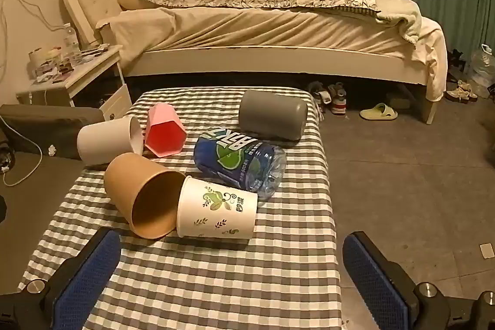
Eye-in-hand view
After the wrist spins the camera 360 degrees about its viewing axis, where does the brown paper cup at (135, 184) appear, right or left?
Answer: Left
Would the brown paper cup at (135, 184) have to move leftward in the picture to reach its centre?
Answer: No
